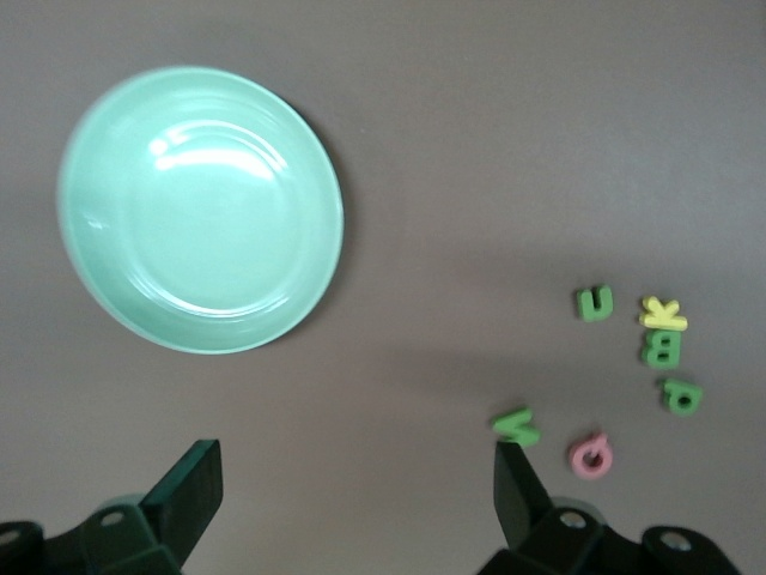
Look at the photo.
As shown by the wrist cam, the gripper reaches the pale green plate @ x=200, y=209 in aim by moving up.
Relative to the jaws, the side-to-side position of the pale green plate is 128 millimetres left.
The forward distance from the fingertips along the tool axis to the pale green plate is 189 millimetres.
